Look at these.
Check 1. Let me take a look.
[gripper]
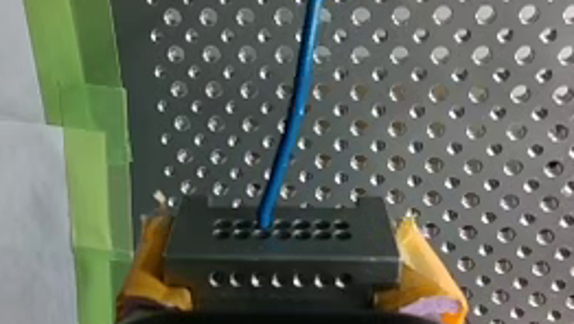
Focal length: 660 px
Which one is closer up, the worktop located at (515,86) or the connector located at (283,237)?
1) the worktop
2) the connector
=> 2
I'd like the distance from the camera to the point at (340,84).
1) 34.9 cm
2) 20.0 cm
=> 1
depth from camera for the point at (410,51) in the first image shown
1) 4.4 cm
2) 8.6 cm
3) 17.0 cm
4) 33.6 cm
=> 4
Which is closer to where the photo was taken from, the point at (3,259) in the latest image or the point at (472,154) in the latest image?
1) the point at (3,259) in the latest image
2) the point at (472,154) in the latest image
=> 2
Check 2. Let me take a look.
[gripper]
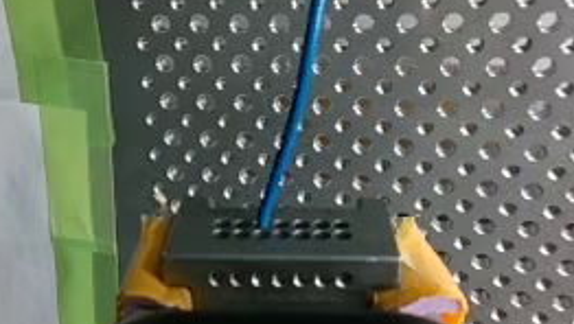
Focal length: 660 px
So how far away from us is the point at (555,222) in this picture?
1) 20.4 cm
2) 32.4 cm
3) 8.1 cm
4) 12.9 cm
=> 2
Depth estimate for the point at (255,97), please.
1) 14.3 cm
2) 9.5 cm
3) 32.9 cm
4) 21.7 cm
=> 3
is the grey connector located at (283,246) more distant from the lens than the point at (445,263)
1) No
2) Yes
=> 1
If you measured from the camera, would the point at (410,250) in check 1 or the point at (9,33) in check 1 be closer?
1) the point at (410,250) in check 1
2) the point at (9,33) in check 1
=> 1
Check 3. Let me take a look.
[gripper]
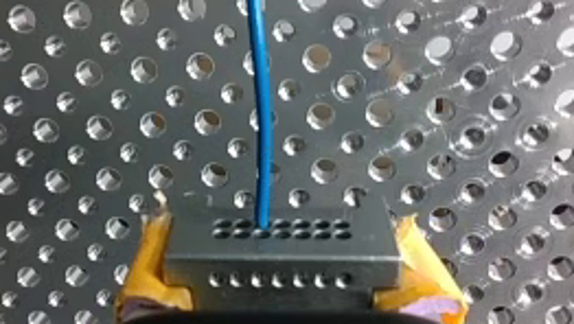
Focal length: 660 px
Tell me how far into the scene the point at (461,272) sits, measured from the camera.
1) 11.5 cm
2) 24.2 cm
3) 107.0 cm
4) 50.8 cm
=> 2
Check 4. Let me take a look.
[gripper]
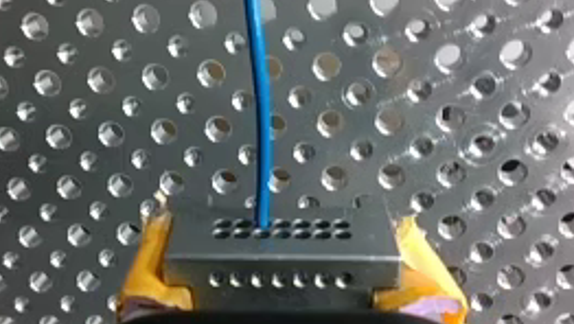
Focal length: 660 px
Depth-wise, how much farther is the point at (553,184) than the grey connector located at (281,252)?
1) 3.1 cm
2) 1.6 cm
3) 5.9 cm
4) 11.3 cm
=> 4
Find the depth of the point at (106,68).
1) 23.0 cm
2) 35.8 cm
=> 1
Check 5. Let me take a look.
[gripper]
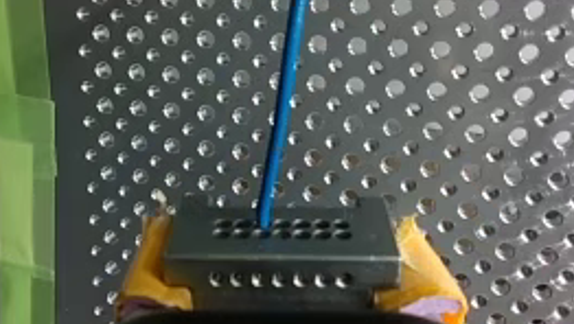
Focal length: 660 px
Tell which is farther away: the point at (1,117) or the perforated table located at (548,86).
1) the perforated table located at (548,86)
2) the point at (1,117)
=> 2
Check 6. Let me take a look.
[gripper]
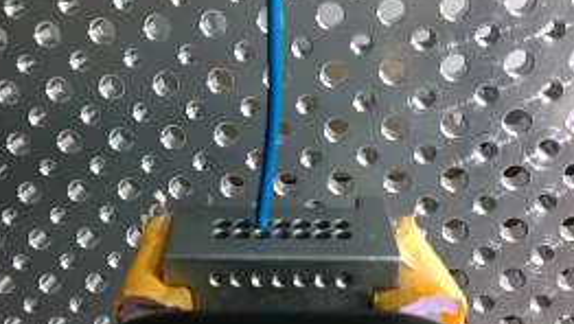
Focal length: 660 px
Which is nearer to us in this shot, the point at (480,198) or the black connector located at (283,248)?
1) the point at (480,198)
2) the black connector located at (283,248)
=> 2
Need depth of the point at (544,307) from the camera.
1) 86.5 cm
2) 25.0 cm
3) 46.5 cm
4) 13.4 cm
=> 2
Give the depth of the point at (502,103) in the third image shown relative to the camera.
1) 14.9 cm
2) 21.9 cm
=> 2
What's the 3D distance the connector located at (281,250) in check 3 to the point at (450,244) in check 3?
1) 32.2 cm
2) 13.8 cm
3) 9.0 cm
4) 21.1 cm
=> 2
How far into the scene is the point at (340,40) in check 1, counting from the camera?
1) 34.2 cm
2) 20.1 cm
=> 1
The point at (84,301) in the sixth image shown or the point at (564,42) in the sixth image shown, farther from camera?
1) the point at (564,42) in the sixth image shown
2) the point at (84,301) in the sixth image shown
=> 2
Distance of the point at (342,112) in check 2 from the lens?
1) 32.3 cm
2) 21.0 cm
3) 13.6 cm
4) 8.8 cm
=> 1
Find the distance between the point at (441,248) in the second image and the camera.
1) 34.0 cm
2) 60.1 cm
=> 1
